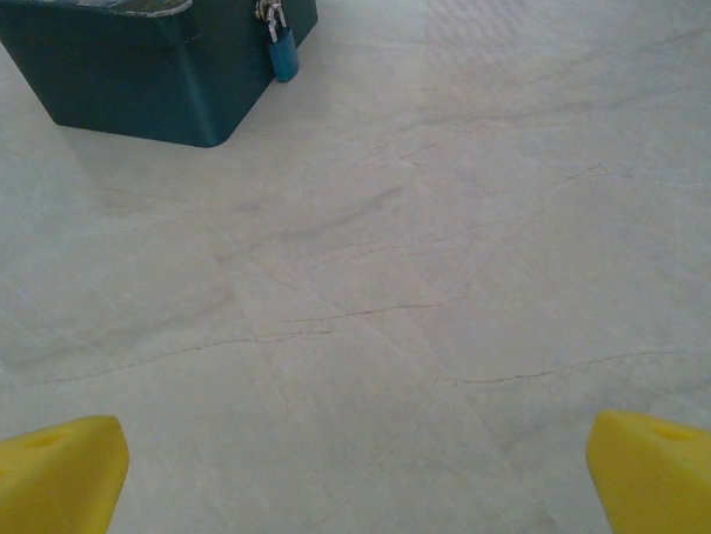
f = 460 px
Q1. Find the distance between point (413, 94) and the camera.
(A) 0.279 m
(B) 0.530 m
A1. A

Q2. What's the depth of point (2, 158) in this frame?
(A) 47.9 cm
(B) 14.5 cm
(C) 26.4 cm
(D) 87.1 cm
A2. C

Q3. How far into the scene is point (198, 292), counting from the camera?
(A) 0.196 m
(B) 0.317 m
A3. A

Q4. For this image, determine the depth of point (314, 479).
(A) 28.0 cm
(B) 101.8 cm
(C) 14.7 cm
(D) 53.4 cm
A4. C

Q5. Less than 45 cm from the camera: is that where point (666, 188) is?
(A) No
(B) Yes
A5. B

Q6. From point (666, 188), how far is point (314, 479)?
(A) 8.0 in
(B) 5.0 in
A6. A

